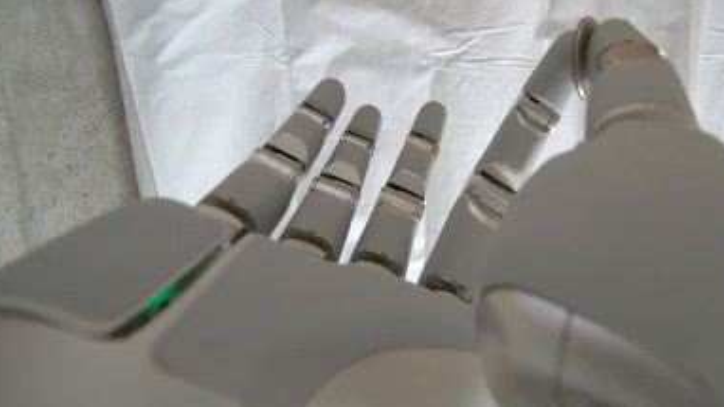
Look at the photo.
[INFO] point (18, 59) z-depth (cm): 55.5
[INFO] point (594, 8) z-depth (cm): 54.3
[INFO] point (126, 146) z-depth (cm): 73.9
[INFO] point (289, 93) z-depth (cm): 66.6
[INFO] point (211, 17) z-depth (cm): 61.1
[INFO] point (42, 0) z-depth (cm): 57.4
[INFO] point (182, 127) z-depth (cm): 67.4
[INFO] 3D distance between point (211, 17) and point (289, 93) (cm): 13.8
